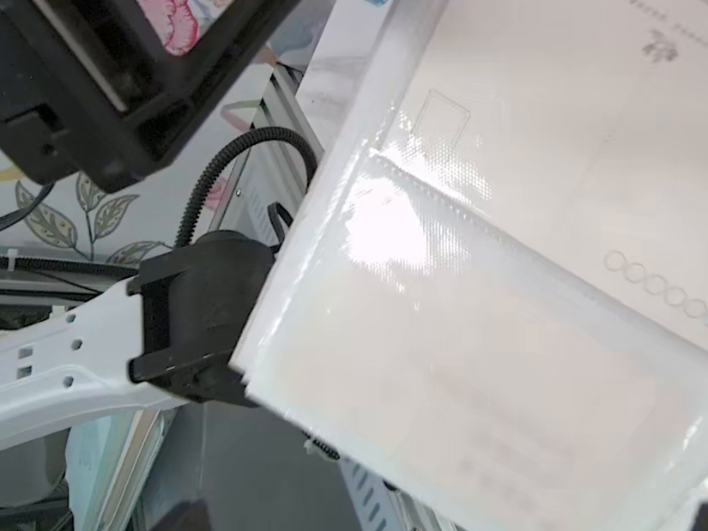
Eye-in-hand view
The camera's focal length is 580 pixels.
Query: camera to the surface at (40, 306) distance pls
[millimeters] Digits only.
Result: 650
Query: From where this photo was taken, how far away is the surface at (311, 300), in millimeters? Digits only.
Result: 206
Query: Can you tell how far the surface at (129, 334) is from the camera, in millimeters? Digits only.
Result: 342
Query: For the surface at (559, 484) and the surface at (550, 50), whose distance to the camera is larger?
Result: surface at (559, 484)
